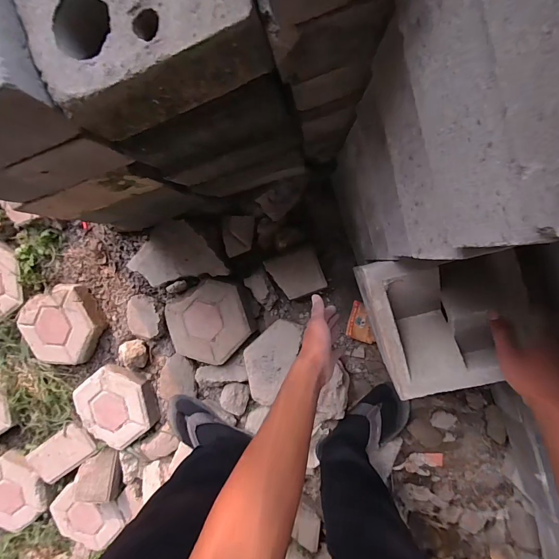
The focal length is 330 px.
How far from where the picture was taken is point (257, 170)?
596 mm

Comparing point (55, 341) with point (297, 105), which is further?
point (55, 341)

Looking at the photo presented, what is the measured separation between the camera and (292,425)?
1.212 feet

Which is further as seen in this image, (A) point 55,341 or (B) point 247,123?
(A) point 55,341

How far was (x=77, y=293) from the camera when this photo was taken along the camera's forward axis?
0.826m

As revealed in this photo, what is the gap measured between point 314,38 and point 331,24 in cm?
1.9

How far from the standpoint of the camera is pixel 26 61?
29.2cm

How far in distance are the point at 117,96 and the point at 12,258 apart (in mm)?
811

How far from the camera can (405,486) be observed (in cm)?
86.3

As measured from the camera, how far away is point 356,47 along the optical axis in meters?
0.316

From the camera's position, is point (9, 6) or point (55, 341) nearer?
point (9, 6)

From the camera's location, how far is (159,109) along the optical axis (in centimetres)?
34.1

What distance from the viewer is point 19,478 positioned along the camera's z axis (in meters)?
0.931

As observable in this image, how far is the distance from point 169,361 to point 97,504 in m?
0.454

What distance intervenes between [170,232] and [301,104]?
47.4 cm

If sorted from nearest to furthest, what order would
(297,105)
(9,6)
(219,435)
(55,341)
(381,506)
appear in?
(9,6)
(297,105)
(381,506)
(219,435)
(55,341)

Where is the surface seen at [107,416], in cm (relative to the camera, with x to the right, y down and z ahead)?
(-44.2, 35.2, 85.5)

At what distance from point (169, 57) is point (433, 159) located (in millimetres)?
228

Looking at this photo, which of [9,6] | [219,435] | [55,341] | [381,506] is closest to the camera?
[9,6]

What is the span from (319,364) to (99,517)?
905mm

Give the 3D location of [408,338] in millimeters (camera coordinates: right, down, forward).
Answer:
(201, 92, 516)

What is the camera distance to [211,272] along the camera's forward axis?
77.1 centimetres

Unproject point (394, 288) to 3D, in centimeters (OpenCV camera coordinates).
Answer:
(16.8, 1.3, 48.6)
